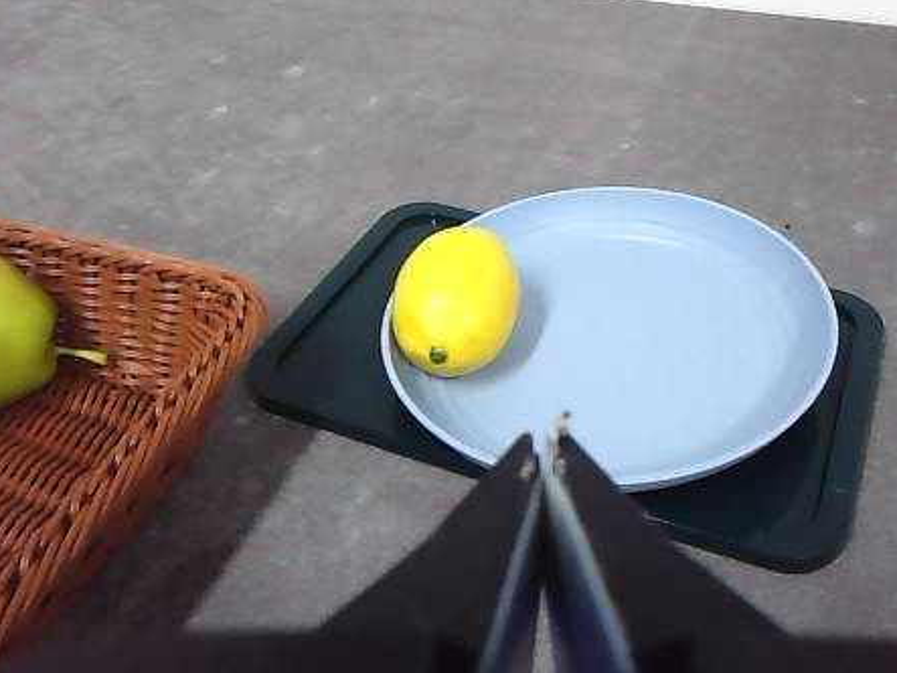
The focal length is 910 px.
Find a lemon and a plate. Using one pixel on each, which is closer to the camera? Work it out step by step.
Lemon: pixel (458, 298), depth ≈ 37.7 cm
Plate: pixel (691, 333), depth ≈ 42.0 cm
Compare the depths: 37.7 < 42.0
Closer: lemon
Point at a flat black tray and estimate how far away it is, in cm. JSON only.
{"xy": [802, 497], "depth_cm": 35.5}
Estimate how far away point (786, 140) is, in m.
0.58
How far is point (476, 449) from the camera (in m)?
0.35
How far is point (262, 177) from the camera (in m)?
0.56
